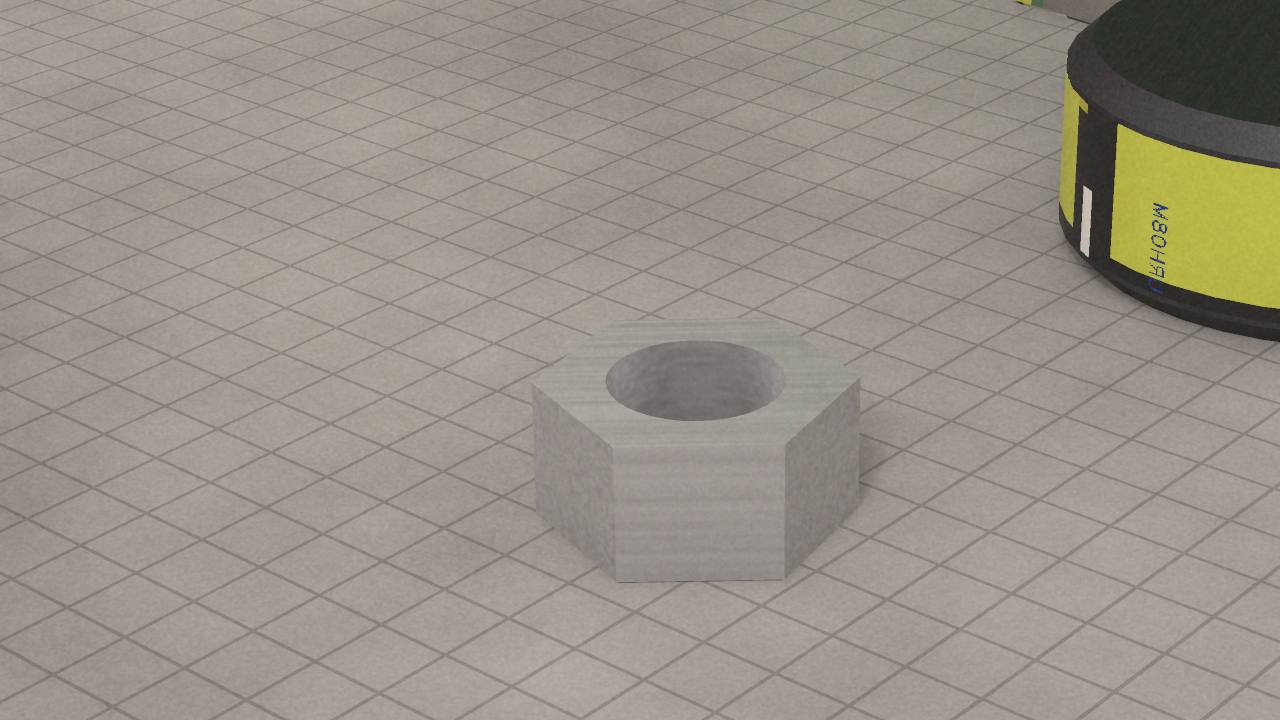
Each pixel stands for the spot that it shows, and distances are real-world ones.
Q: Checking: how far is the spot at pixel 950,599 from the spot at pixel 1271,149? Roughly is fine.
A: roughly 10 centimeters
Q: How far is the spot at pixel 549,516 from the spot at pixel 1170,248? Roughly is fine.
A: roughly 11 centimeters
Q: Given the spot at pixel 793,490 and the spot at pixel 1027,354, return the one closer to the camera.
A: the spot at pixel 793,490
